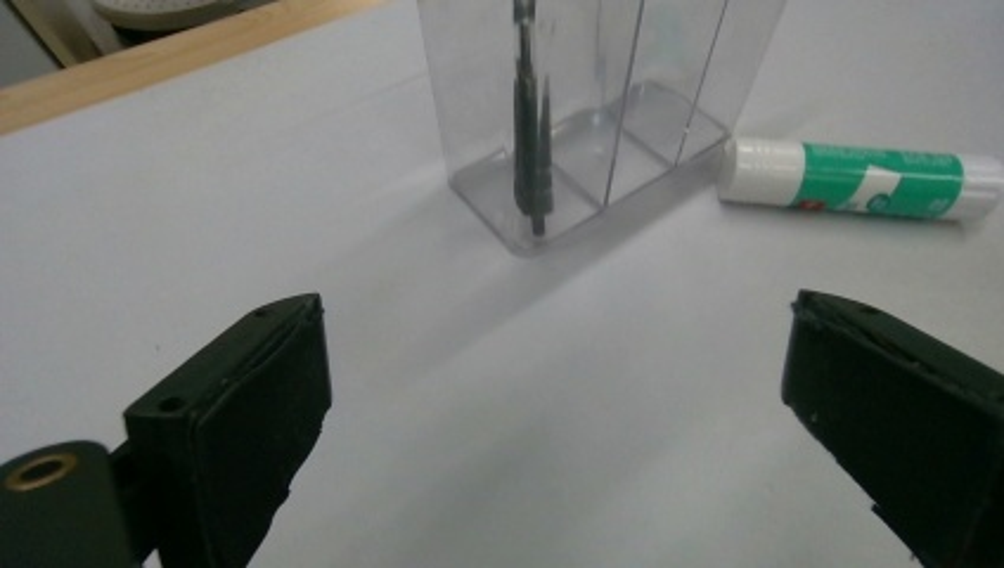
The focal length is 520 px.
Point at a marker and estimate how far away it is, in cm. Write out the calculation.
Pixel: (782, 173)
Edge pixels: (858, 211), (863, 150)
Apparent size = sqrt((863 - 858)**2 + (211 - 150)**2) = 61 px
True size ~ 2.3 cm
Depth = focal length * true size / apparent size = 520 * 2.3 / 61 = 19.6 cm
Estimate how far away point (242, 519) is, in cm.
6.7
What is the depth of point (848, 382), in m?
0.079
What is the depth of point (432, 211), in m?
0.220
